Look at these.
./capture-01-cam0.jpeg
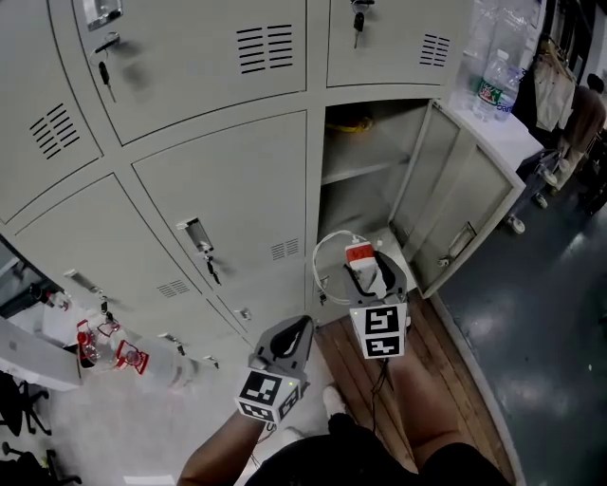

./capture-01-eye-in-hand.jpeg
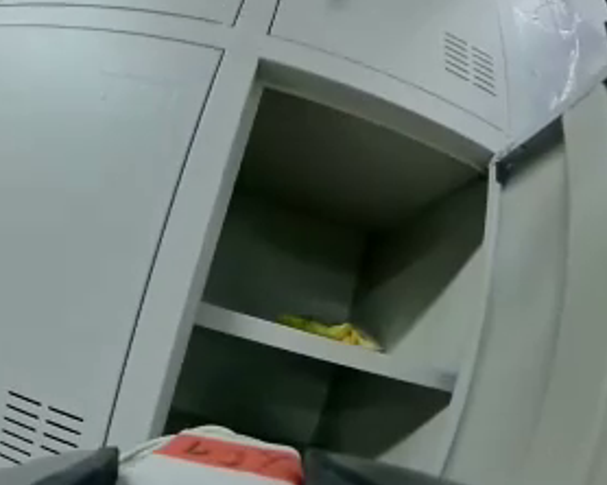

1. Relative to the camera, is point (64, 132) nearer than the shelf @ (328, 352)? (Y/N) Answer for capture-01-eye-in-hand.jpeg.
Y.
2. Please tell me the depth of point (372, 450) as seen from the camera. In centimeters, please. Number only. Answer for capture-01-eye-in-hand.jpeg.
42.7
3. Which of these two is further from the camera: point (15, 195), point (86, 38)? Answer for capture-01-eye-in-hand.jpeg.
point (86, 38)
